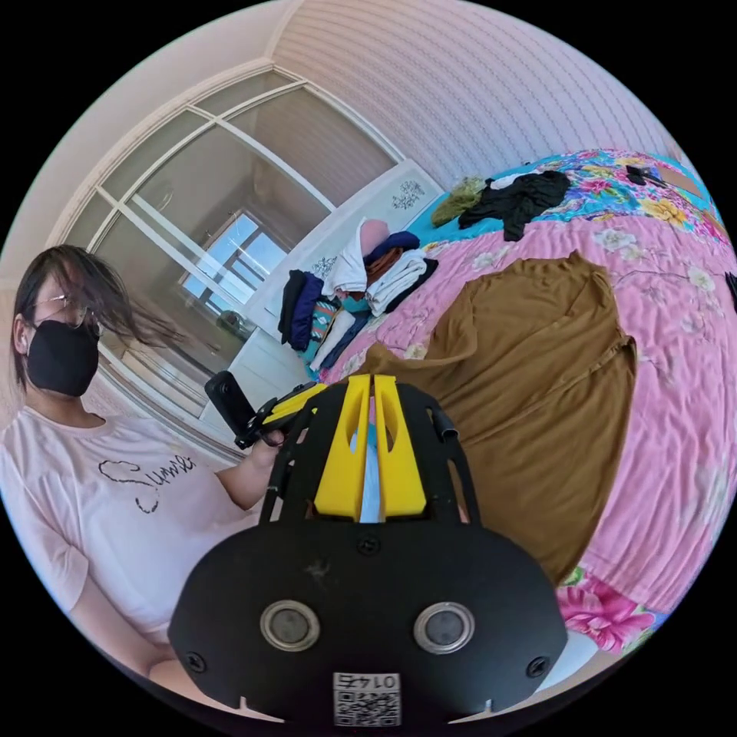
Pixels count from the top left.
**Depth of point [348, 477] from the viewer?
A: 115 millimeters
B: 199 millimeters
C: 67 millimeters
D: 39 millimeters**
C

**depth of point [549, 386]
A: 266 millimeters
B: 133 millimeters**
A

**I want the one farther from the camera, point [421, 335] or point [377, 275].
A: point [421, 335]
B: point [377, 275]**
B

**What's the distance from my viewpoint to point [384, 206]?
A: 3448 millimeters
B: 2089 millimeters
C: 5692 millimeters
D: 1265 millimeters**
D

